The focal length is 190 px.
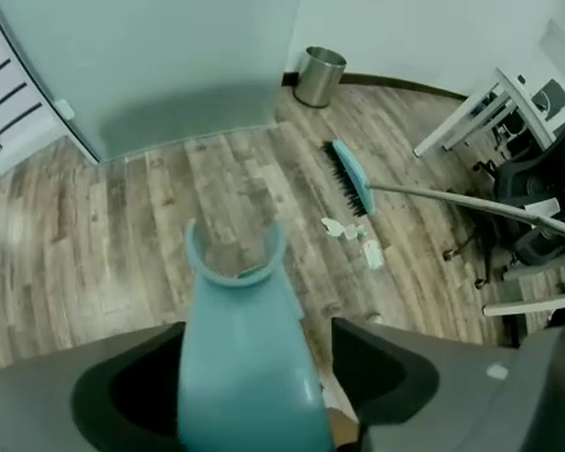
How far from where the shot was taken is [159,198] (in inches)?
27.34

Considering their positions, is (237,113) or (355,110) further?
(355,110)

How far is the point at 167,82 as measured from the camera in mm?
520

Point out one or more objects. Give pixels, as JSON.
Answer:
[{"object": "dustpan handle", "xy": [241, 324]}]

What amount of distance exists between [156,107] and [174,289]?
701 millimetres

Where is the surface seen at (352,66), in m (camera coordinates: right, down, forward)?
(0.518, -1.108, 1.115)

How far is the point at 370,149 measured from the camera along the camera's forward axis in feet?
3.434

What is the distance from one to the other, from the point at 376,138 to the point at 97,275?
157.3 cm

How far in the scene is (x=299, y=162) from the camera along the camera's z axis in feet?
2.942

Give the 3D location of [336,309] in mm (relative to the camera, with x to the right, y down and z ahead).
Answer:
(211, 320, 712)

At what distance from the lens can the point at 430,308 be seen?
2.657ft

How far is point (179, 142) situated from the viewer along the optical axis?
0.797m

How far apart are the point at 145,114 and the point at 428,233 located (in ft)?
4.790

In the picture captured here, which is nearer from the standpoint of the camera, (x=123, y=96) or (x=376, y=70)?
(x=123, y=96)

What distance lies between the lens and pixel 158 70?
1.537 ft

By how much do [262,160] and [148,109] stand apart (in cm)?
52.4

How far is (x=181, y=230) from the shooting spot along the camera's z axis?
26.60 inches

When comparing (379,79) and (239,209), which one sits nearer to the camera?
(239,209)
